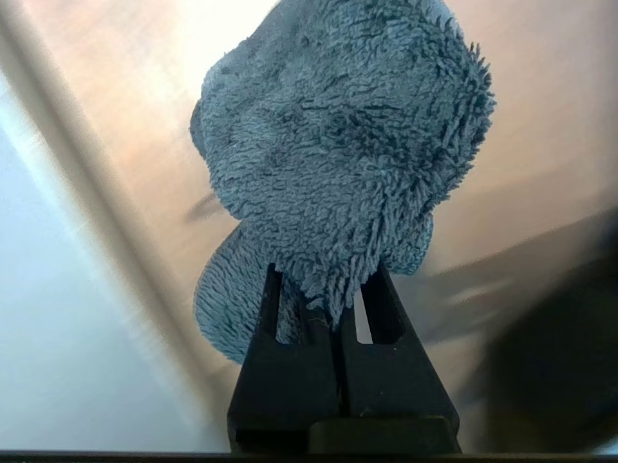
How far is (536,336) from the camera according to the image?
526 millimetres

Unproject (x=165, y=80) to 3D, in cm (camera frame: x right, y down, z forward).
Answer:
(-15.6, -16.4, 44.5)

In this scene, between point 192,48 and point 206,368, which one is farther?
point 206,368

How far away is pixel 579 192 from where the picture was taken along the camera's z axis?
0.516 metres

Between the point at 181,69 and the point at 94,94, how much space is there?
10.0 cm

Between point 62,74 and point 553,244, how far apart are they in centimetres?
61.0

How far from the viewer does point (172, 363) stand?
0.518 meters

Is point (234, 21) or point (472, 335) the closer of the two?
point (234, 21)

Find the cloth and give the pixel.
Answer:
(340,148)

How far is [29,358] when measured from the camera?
324 mm

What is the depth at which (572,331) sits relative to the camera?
47.1 centimetres

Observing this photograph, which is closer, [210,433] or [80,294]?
[80,294]

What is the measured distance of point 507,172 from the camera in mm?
504

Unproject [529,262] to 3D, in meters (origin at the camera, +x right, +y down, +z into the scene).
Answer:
(0.282, 0.039, 0.553)

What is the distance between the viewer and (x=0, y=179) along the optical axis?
1.175 ft

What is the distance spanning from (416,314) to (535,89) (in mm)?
306

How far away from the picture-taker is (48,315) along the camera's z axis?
1.199 feet

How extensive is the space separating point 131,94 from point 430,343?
503 mm
